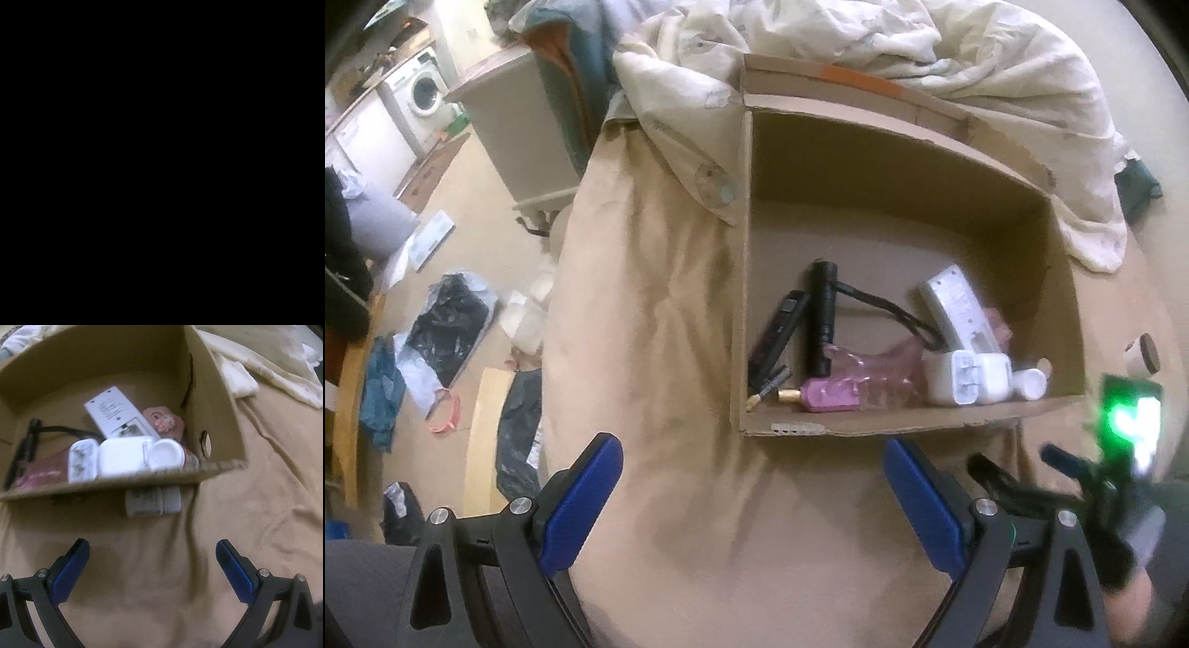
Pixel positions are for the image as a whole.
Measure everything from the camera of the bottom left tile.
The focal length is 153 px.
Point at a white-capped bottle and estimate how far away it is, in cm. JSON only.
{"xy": [167, 454], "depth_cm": 9.7}
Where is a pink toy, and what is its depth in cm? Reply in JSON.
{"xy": [164, 422], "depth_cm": 14.3}
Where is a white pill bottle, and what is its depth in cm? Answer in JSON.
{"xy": [152, 501], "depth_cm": 12.7}
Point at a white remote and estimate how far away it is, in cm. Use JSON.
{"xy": [119, 414], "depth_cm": 14.3}
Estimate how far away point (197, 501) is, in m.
0.14
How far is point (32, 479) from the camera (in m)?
0.14
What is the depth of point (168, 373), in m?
0.16
